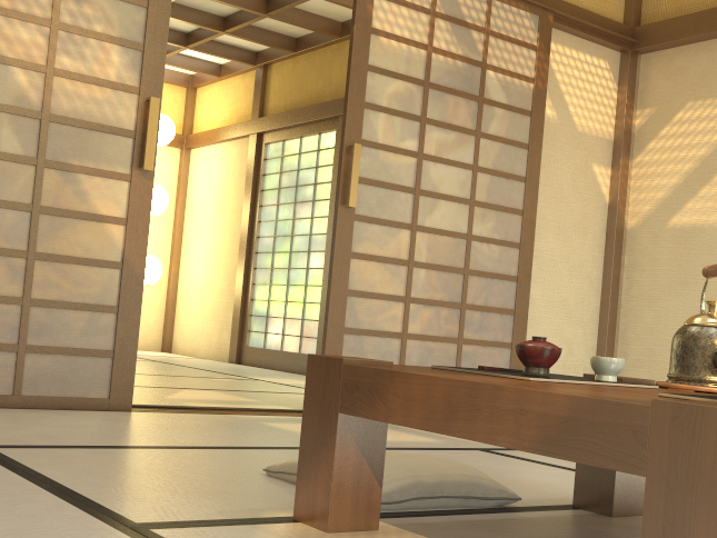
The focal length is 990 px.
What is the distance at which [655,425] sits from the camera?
1.37 meters

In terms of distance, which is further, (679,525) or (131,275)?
(131,275)

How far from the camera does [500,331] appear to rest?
5.28 meters

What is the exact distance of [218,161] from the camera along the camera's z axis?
33.4 ft

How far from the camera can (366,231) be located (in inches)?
187

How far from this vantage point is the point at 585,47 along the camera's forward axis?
581 cm

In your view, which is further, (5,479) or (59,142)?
(59,142)

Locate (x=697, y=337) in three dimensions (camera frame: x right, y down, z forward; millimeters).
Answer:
(758, 153, 2217)

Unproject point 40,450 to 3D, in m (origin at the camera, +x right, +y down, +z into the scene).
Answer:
(-0.88, 0.50, 2.69)

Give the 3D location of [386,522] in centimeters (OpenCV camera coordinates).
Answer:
(6, 55, 212)

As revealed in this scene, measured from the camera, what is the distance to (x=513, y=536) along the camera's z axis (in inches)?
82.7

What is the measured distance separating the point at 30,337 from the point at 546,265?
2.99 m

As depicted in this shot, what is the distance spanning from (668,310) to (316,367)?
404 cm

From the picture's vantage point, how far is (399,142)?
16.0 feet

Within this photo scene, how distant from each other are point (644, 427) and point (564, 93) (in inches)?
179

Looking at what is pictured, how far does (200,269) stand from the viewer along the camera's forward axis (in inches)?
404

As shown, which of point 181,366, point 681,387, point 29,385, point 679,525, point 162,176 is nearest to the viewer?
point 679,525

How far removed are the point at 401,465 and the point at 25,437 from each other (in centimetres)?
121

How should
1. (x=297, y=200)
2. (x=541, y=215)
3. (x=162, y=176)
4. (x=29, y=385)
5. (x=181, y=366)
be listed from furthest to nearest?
(x=162, y=176), (x=297, y=200), (x=181, y=366), (x=541, y=215), (x=29, y=385)

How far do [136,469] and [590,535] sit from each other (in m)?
1.14

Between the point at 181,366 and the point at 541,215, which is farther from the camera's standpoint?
the point at 181,366

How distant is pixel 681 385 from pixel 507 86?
3339 millimetres

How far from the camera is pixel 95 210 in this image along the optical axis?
3.94m
